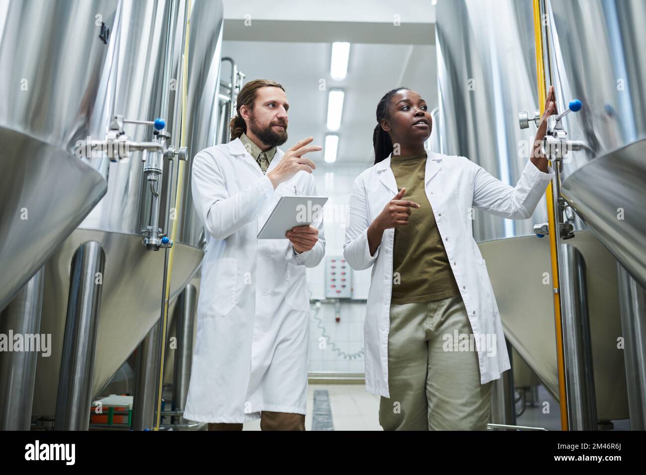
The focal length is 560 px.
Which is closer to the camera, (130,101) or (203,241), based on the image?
(130,101)

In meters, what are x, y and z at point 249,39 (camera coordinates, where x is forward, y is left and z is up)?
(4.60, 0.61, 1.63)

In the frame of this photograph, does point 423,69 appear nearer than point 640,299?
No

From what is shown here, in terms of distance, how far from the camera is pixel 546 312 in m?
2.45

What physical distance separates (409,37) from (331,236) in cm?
422

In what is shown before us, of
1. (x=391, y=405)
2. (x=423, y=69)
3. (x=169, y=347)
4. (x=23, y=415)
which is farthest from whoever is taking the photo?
(x=423, y=69)

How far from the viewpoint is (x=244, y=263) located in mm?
1762

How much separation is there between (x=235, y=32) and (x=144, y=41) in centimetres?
250

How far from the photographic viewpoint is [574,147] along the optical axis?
154cm

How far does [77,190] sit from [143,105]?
77cm

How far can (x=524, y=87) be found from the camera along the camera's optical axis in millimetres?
2480

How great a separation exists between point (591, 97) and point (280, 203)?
2.92ft

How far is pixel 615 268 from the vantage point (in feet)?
7.64

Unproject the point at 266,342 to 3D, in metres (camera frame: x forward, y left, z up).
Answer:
(1.69, 0.17, -0.32)

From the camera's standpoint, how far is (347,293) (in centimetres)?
809

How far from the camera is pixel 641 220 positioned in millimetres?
1445

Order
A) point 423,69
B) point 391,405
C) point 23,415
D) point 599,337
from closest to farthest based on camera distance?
point 391,405
point 23,415
point 599,337
point 423,69

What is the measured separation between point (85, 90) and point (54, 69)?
0.11 metres

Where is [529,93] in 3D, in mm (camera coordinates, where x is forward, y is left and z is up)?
(2457, -913, 638)

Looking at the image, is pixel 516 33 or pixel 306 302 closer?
pixel 306 302

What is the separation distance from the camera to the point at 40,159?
4.42 feet

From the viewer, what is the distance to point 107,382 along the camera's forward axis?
246cm

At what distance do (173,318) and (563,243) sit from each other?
2636 mm
